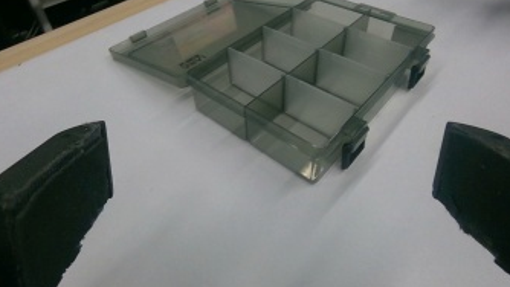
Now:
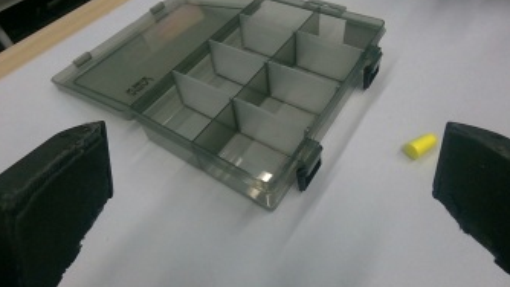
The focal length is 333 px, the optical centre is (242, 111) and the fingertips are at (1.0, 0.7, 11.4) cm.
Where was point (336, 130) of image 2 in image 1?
[380, 120]
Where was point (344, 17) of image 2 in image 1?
[393, 22]
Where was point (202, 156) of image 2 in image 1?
[253, 122]
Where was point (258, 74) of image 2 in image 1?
[308, 59]
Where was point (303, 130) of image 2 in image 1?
[352, 108]
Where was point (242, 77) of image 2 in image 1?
[290, 63]
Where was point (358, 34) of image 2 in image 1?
[406, 37]
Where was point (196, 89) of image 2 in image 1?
[248, 66]
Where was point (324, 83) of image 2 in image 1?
[374, 71]
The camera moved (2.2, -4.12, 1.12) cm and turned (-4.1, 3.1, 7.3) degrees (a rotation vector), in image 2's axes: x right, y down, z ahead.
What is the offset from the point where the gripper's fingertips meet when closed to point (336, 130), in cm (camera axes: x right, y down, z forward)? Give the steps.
In image 1: (380, 120)
Lens distortion: small
Without the rotation = (380, 120) rotated by (4.1, -3.1, -7.3) degrees = (358, 80)
Disparity in y = 80 − 130 = -50 px
Pixels from centre = 80 − 111 = -31 px
Depth = (focal length × move down − pixels from centre × move ahead) ÷ disparity = (333 × (-4.12) − (-31) × 1.12) ÷ (-50) = (-1371.96 − (-34.72)) ÷ (-50) = -1337.24 ÷ (-50) = 26.7 cm
Right of the camera = (x − centre x) × depth ÷ focal length = (336 − 242) × 26.7 ÷ 333 = 7.5 cm
Down from the camera = (y − centre y) × depth ÷ focal length = (130 − 111) × 26.7 ÷ 333 = 1.5 cm
From the fingertips = (right, down, depth) − fingertips = (7.5, 1.5, 26.7) − (1.0, 0.7, 11.4) = (6.5, 0.8, 15.3) cm
Would the fingertips close on that exact spot? no
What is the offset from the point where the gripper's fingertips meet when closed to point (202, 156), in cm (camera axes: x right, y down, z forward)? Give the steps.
In image 1: (253, 122)
Lens distortion: small
Without the rotation = (253, 122) rotated by (4.1, -3.1, -7.3) degrees = (235, 98)
Disparity in y = 98 − 156 = -58 px
Pixels from centre = 98 − 111 = -13 px
Depth = (focal length × move down − pixels from centre × move ahead) ÷ disparity = (333 × (-4.12) − (-13) × 1.12) ÷ (-58) = (-1371.96 − (-14.56)) ÷ (-58) = -1357.4 ÷ (-58) = 23.4 cm
Right of the camera = (x − centre x) × depth ÷ focal length = (202 − 242) × 23.4 ÷ 333 = -2.8 cm
Down from the camera = (y − centre y) × depth ÷ focal length = (156 − 111) × 23.4 ÷ 333 = 3.2 cm
From the fingertips = (right, down, depth) − fingertips = (-2.8, 3.2, 23.4) − (1.0, 0.7, 11.4) = (-3.8, 2.5, 12.0) cm
Would the fingertips close on that exact spot? no
